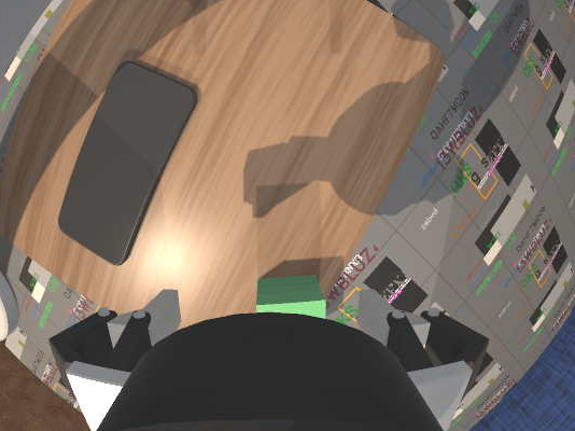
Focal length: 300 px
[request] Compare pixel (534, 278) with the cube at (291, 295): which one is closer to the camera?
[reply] Closer: the cube at (291, 295)
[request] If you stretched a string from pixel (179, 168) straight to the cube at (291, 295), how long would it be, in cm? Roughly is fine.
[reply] Close to 11 cm.
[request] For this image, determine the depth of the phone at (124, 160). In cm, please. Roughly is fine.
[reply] Somewhere near 19 cm.
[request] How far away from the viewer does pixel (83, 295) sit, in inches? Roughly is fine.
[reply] Its depth is about 8 in.
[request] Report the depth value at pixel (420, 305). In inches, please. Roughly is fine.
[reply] Somewhere near 9 in.
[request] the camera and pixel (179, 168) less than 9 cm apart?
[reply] Nope.
